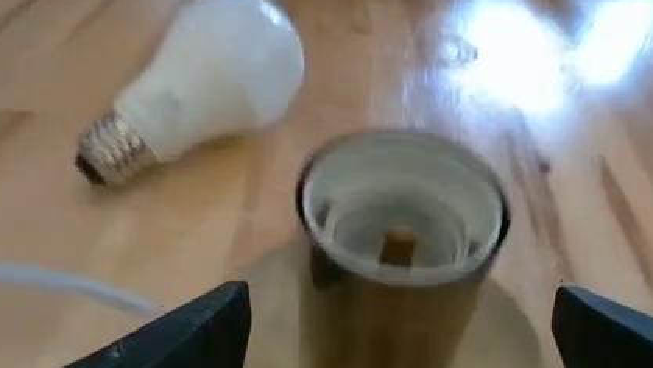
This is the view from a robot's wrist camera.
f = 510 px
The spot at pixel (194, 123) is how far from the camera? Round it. Close to 21 cm.
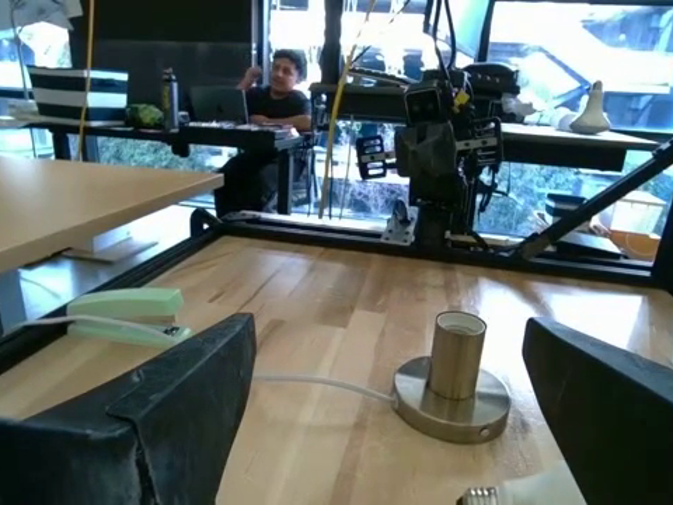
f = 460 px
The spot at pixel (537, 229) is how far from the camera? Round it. Close to 78 cm.
